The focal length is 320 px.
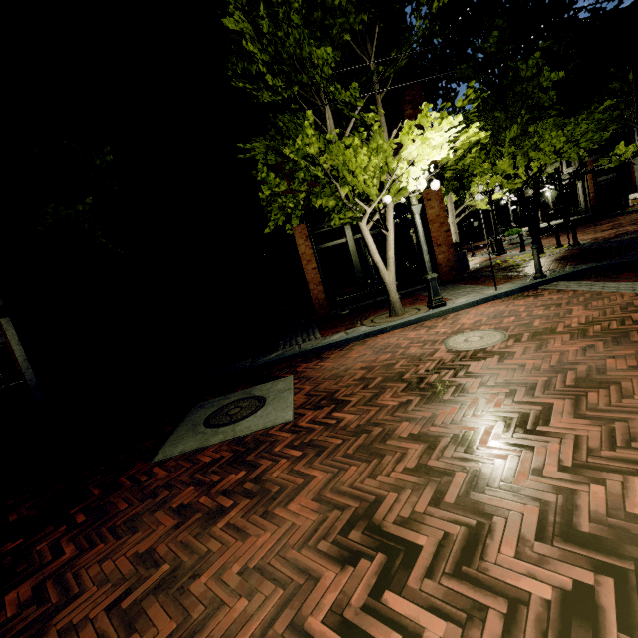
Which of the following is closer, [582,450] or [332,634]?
[332,634]

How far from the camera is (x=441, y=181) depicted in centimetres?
1198

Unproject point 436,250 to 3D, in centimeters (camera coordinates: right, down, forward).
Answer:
(449, -262, 1223)

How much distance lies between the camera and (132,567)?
8.63ft

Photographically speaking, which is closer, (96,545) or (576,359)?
(96,545)

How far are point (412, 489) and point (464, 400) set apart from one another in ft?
5.04

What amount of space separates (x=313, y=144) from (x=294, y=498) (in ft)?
20.6

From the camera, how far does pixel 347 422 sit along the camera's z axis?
4.00 metres

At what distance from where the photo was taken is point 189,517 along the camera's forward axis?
3.05m

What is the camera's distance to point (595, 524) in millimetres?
1934

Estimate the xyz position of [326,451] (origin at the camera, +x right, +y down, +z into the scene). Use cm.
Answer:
(8, 145, 350)

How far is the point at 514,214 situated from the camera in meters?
35.3

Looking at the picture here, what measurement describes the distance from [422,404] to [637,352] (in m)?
2.54

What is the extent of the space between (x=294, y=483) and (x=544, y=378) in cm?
307

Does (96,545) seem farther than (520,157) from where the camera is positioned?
No

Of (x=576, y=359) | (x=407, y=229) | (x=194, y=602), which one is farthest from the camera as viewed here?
(x=407, y=229)

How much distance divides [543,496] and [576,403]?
138 cm

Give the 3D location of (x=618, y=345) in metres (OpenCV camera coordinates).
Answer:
(3.76, 0.33, 4.00)

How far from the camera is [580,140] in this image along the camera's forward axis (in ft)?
33.5

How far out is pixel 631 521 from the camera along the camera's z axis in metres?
1.90

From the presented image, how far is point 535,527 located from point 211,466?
329cm

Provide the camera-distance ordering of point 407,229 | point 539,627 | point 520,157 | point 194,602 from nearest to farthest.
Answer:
point 539,627 → point 194,602 → point 520,157 → point 407,229

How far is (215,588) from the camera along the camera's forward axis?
222cm
